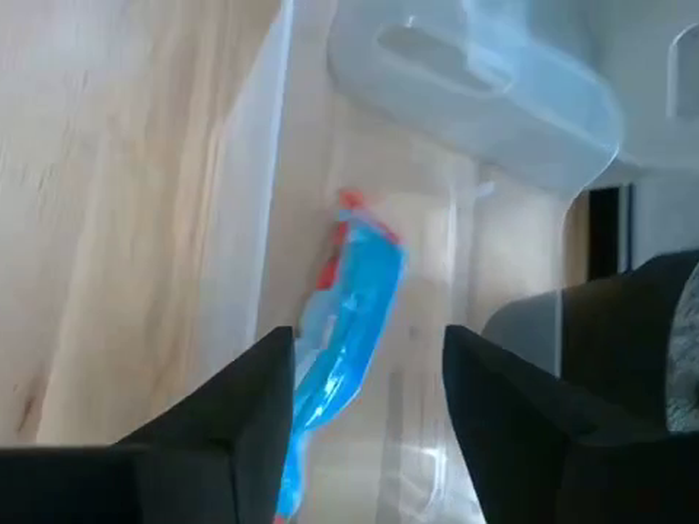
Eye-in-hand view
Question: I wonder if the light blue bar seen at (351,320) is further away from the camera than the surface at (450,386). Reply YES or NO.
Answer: YES.

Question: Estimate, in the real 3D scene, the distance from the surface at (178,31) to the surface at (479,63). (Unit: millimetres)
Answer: 116 mm.

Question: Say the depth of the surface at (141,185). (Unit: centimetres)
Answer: 16.8 cm.

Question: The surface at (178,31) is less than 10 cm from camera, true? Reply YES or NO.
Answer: NO.

